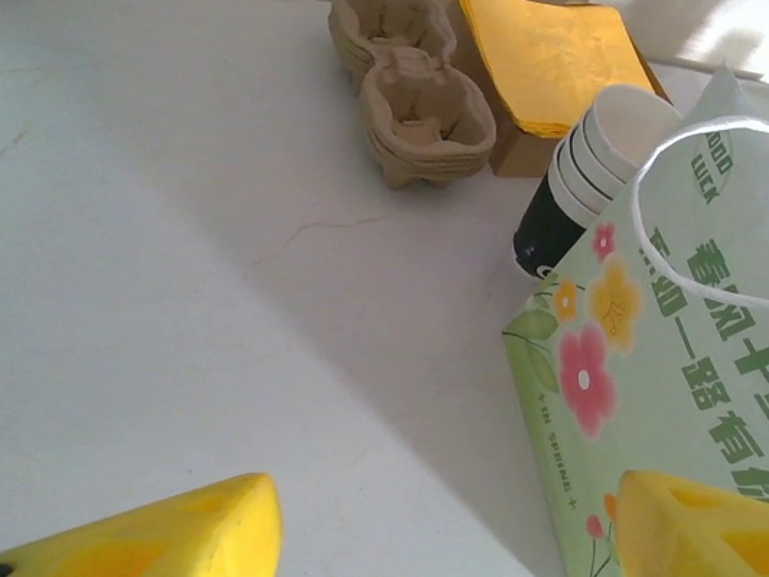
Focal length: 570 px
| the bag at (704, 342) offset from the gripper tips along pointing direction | 5.8 inches. |
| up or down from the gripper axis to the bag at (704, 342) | Down. |
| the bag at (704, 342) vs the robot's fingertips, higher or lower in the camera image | Higher. |
